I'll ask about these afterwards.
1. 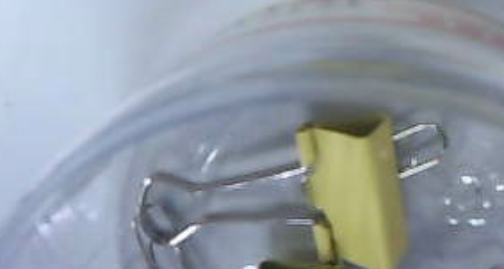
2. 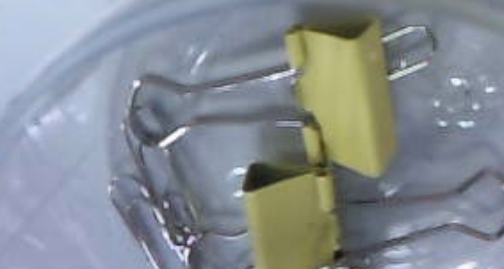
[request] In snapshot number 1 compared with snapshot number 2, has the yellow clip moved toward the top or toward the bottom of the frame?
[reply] toward the bottom
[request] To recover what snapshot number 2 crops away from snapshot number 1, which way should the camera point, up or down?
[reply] up
